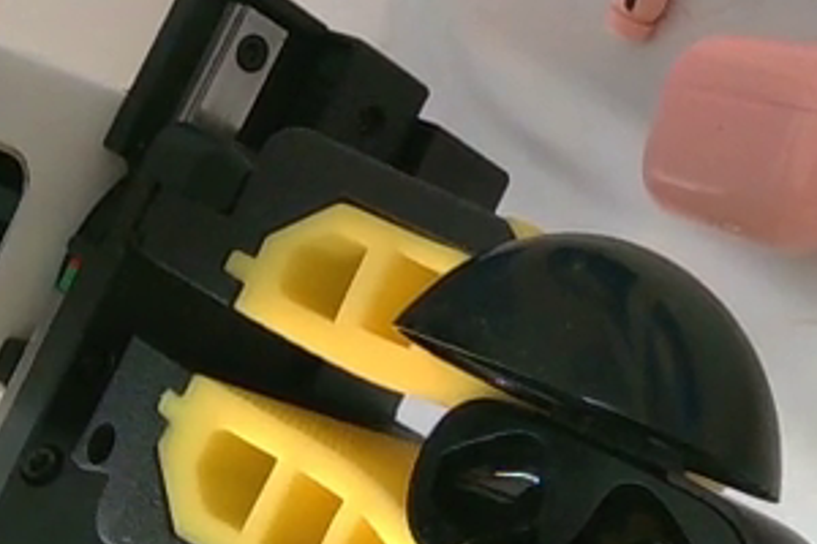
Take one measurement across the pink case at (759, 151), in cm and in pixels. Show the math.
Real size ~ 4.2 cm
Opposite edges: (733, 230), (795, 44)
Size in pixels = sqrt((795 - 733)**2 + (230 - 44)**2) = 196 px
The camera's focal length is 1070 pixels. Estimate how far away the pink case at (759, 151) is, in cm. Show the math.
Distance from the camera = focal length * real size / size in pixels = 1070 * 4.2 / 196 = 22.9 cm
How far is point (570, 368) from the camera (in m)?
0.102
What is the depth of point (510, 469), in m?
0.114
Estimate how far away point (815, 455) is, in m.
0.227
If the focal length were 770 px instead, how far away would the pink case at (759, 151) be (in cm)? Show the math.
Distance from the camera = focal length * real size / size in pixels = 770 * 4.2 / 196 = 16.5 cm
